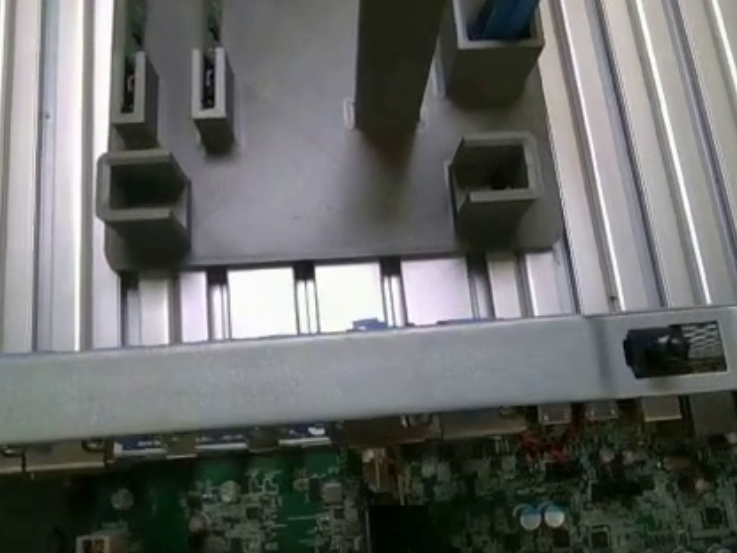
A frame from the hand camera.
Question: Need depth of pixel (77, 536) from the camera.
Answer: 26.4 cm

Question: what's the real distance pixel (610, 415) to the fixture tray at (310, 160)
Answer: 16.9 cm

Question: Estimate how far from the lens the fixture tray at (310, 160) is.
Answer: 32.5 cm

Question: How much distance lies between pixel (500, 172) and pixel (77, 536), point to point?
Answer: 22.7 cm

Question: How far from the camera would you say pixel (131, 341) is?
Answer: 30.6 cm

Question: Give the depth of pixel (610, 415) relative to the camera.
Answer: 27.0 cm

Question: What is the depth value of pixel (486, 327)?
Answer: 13.7 cm

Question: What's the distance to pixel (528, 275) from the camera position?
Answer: 32.1 cm

